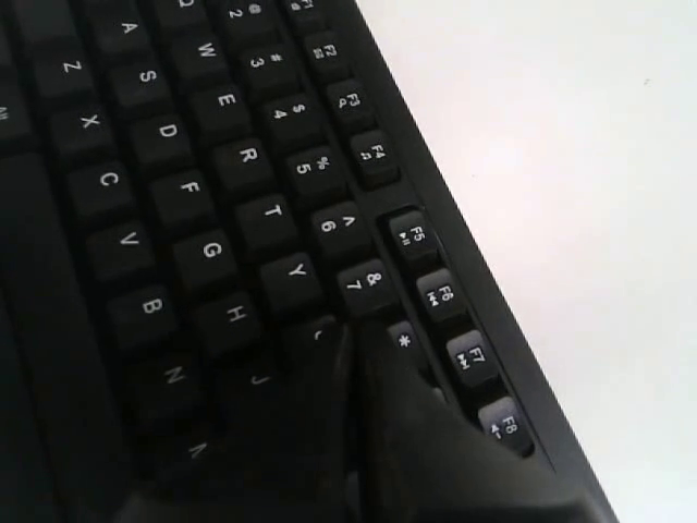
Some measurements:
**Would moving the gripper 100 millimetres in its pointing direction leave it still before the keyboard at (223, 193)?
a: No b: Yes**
a

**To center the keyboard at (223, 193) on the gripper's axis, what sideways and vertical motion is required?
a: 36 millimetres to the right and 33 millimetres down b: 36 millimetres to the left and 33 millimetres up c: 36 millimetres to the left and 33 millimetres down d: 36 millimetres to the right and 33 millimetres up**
b

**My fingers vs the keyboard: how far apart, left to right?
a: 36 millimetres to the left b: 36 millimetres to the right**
a

